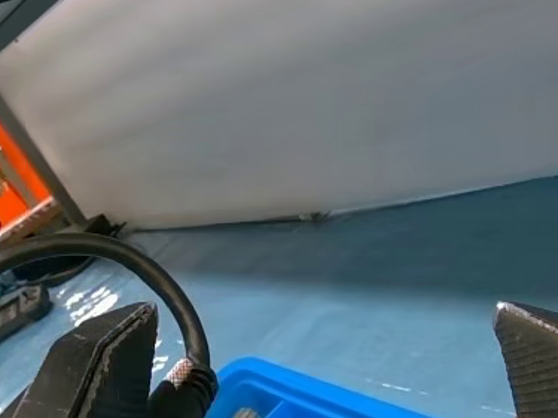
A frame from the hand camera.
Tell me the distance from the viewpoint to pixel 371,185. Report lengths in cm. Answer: The camera is 73.5 cm from pixel 371,185.
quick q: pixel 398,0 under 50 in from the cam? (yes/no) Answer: Yes.
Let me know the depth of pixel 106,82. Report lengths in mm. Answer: Close to 929 mm.
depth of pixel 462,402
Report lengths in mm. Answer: About 397 mm from the camera.
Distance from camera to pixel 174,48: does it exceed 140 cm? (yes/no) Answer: No.
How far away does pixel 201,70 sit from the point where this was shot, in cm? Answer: I'd say 78.8 cm.
